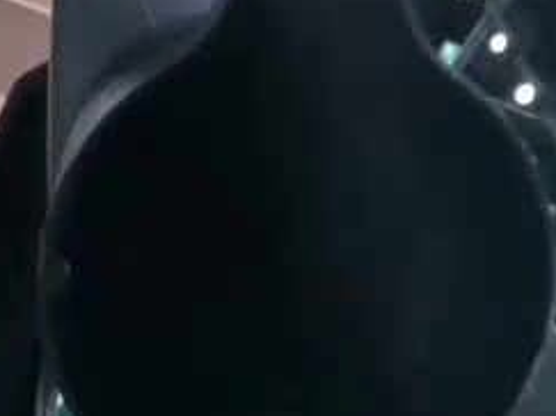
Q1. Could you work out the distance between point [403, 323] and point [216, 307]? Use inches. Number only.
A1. 0.6

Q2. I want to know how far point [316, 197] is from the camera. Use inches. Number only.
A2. 2.3

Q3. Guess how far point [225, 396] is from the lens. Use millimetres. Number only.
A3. 60

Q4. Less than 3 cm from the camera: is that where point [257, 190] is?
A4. No.

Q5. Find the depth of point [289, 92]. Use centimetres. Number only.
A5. 5.6

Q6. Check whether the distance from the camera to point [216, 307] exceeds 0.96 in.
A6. Yes.

